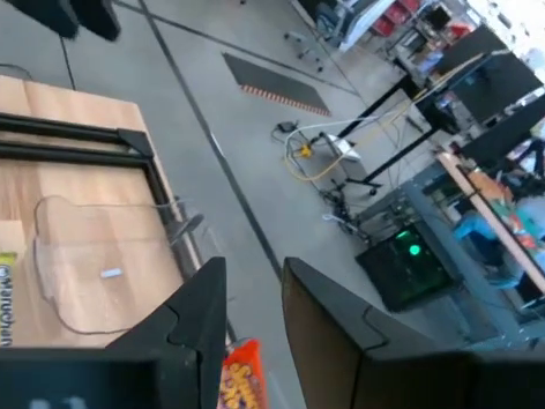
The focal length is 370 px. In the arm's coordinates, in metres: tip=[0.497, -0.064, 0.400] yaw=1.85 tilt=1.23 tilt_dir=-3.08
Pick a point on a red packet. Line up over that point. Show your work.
Red packet: at (239, 378)
Going straight down, the gripper lands: below the image
Gap right in the image ≈ 0.220 m
Gap up in the image ≈ 0.128 m
Image right, in the arm's axes = (cos(yaw), sin(yaw)) = (cos(1.85), sin(1.85)) = (-0.276, 0.961)
Image up, in the arm's axes = (-sin(yaw), cos(yaw)) = (-0.961, -0.276)
Move = gap right × image right + gap up × image up = 0.220 × (-0.276, 0.961) + 0.128 × (-0.961, -0.276) = (-0.184, 0.176) m
Target = tip + move = (0.497, -0.064) + (-0.184, 0.176) = (0.313, 0.112) m
Distance to move = √((-0.184)² + 0.176²) = 0.255 m
Lined up to begin with (within 0.02 m)? 0.255 ≥ 0.02, so no
